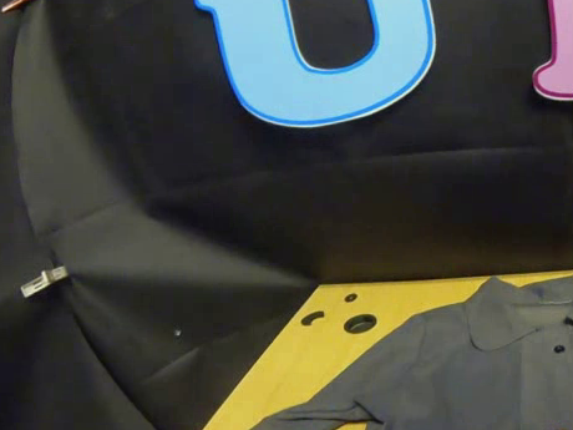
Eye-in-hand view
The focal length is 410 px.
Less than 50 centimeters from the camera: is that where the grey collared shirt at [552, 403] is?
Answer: Yep
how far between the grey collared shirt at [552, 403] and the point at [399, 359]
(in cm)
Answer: Around 21.8 centimeters
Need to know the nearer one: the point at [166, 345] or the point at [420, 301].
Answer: The point at [420, 301]
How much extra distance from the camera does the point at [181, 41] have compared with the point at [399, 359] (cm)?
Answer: Around 10.7 centimeters
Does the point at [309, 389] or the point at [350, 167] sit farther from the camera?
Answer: The point at [350, 167]
